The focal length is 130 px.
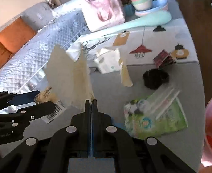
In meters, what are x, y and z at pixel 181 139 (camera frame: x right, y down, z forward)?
(0.138, 0.097, 0.191)

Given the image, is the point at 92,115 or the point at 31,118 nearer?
the point at 92,115

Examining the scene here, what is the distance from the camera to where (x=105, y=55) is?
0.343 m

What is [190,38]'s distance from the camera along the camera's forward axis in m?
0.354

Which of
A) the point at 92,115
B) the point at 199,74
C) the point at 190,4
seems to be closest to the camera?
the point at 92,115

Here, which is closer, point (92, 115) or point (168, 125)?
point (92, 115)

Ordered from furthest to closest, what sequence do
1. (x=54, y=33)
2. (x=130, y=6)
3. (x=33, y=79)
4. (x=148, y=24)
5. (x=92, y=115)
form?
(x=54, y=33), (x=33, y=79), (x=130, y=6), (x=148, y=24), (x=92, y=115)

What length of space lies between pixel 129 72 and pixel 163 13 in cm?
33.0

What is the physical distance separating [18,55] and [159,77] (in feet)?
4.358

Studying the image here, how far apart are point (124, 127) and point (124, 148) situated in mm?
196

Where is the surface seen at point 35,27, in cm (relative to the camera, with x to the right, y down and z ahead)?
(-103.1, -86.4, 156.9)

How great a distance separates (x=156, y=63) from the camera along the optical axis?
0.336m

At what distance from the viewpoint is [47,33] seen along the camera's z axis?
4.028 feet

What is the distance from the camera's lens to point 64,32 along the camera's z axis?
1.290 m

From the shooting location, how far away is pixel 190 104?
22.7 centimetres

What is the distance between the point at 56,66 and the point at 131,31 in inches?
18.68

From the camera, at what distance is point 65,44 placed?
1316mm

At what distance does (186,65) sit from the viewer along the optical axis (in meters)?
0.295

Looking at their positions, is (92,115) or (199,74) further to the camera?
(199,74)

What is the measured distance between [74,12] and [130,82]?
5.279 ft

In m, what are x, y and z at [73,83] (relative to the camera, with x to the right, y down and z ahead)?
(-0.035, -0.003, 0.140)

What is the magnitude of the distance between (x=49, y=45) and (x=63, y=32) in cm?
26.1

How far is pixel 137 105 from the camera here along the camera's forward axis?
0.265 meters
